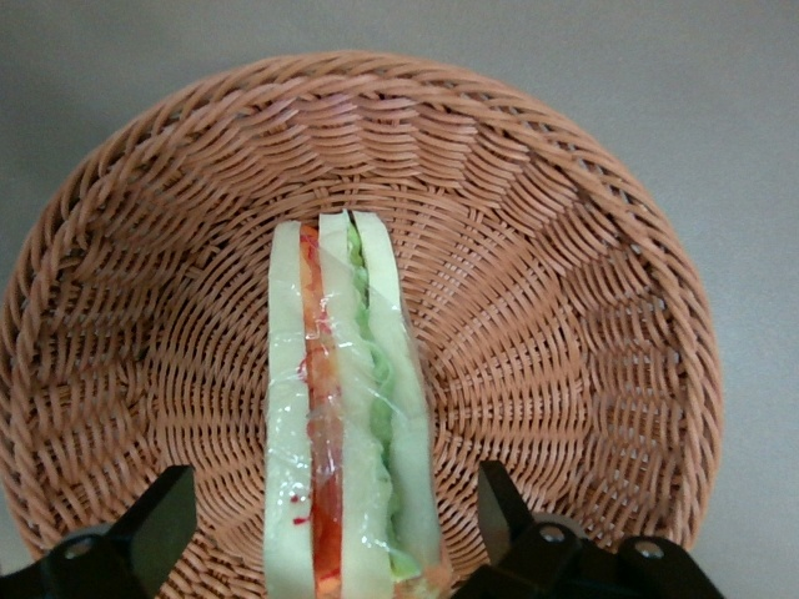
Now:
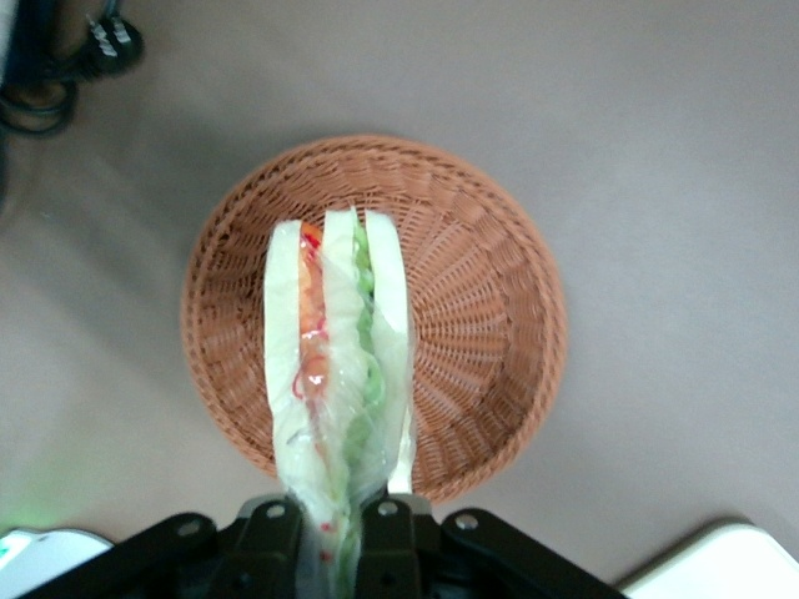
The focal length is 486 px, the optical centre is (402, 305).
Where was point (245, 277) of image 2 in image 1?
[130, 327]
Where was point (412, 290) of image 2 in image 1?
[431, 345]
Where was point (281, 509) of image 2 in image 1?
on the gripper
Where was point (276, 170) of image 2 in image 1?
[173, 120]
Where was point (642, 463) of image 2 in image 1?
out of view
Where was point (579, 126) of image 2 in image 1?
[710, 61]
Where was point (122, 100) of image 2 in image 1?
out of view
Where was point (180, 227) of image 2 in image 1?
[17, 241]
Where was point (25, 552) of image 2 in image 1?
out of view
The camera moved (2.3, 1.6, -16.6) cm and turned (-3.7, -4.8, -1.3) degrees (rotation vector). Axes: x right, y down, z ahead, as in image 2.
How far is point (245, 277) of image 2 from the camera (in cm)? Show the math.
Match in image 1: (130, 327)
Lens distortion: small
Corrected for the turn = (130, 327) rotated by (3.7, 4.8, 1.3) degrees = (181, 290)
Disparity in x = 181 - 245 = -64 px
Pixels from centre = 181 - 402 = -221 px
Depth = (focal length · move right - pixels from centre · move ahead) / disparity = (486 · 2.3 - (-221) · (-16.6)) / (-64) = (1117.8 - 3668.6) / (-64) = -2550.8 / (-64) = 39.9 cm
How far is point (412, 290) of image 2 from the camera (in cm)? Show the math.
Match in image 1: (431, 345)
Lens distortion: small
Corrected for the turn = (431, 345) rotated by (3.7, 4.8, 1.3) degrees = (471, 315)
Disparity in x = 471 - 412 = 59 px
Pixels from centre = 471 - 402 = 69 px
Depth = (focal length · move right - pixels from centre · move ahead) / disparity = (486 · 2.3 - 69 · (-16.6)) / 59 = (1117.8 - (-1145.4)) / 59 = 2263.2 / 59 = 38.4 cm
